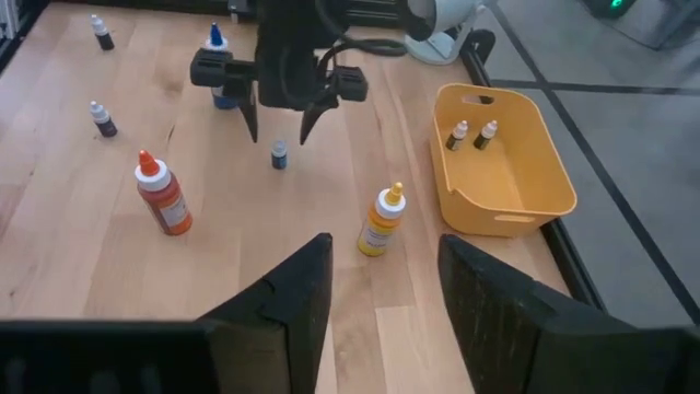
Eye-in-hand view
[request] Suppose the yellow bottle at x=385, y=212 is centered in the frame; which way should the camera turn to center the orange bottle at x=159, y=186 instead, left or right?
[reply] left
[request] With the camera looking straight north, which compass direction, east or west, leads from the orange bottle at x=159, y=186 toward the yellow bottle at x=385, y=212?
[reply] east
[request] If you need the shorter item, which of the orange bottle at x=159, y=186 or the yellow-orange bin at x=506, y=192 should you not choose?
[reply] the yellow-orange bin
